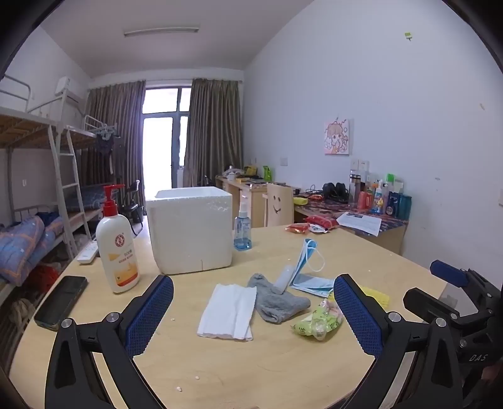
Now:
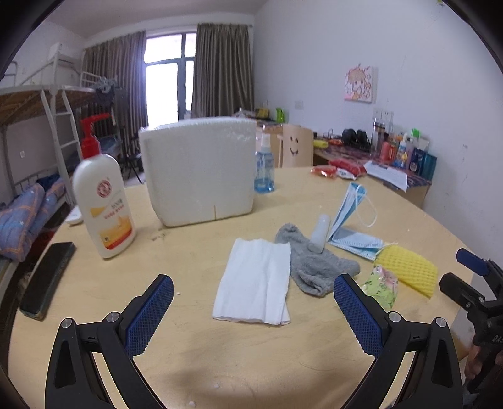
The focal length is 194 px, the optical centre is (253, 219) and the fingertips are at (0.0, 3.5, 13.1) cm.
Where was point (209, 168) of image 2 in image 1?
[197, 231]
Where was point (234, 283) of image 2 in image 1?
[213, 312]
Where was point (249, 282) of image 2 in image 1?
[224, 312]
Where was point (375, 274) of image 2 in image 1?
[321, 306]
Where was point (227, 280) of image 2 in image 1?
[209, 310]
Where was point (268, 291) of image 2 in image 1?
[237, 318]
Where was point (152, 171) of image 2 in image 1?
[155, 231]
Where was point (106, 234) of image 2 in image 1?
[119, 274]
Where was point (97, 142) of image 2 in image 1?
[115, 205]
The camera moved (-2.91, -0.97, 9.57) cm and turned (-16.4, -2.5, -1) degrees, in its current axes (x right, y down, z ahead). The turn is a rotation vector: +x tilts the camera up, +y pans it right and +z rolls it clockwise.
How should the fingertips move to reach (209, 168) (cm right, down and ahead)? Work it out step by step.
Same point in image 1: (197, 231)
Lens distortion: small
With the camera's turn undone = (197, 231) rotated by (16.4, 2.5, 1) degrees = (205, 174)
Disparity in y = 174 − 168 = 6 px, too small to triangulate
Depth by eye ≈ 27.6 cm
Right of the camera ≈ -6.5 cm
Down from the camera ≈ -7.5 cm
From the fingertips = (right, down, depth) − fingertips = (-6.5, -7.5, 27.6) − (0.0, 3.5, 13.1) = (-6.5, -11.0, 14.5) cm
Between the fingers? no
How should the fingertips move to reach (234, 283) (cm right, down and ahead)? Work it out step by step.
Same point in image 1: (213, 312)
Lens distortion: too large to triangulate
Depth by eye ≈ 20.1 cm
Right of the camera ≈ -2.0 cm
Down from the camera ≈ 6.9 cm
From the fingertips = (right, down, depth) − fingertips = (-2.0, 6.9, 20.1) − (0.0, 3.5, 13.1) = (-2.0, 3.4, 7.0) cm
Between the fingers? no
